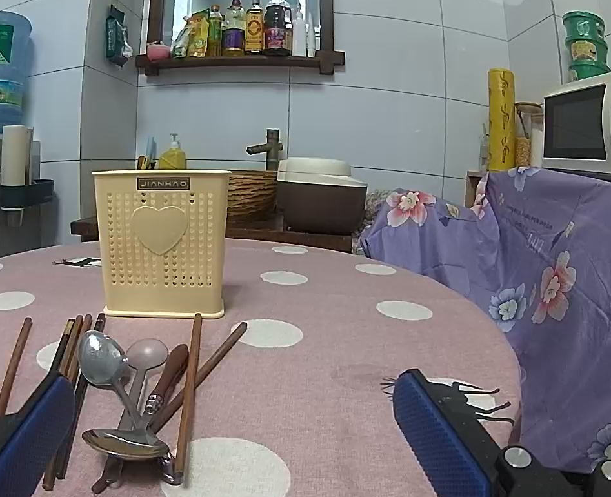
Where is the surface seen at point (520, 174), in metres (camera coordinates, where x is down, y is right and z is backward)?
(-0.211, 0.632, -1.016)

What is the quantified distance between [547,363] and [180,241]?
0.750m

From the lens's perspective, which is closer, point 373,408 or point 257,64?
point 373,408

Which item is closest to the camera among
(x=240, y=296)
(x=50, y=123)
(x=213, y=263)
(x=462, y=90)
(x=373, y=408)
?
(x=373, y=408)

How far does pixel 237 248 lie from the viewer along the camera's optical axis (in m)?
0.755

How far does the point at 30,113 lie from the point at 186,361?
1161 mm

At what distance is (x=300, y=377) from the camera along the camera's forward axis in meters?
0.307

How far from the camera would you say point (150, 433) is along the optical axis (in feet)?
0.642

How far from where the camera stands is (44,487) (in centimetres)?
14.3

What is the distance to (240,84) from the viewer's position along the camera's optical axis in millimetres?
1368

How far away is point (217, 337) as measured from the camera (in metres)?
0.364

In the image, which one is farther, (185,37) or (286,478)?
(185,37)

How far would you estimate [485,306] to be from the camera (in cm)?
95.0

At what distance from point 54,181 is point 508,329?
1.360 metres

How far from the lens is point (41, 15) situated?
92.3 centimetres

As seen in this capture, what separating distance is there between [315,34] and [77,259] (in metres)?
1.157

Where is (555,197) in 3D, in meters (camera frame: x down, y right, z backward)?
(-0.126, 0.626, -0.837)

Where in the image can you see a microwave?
(593, 128)
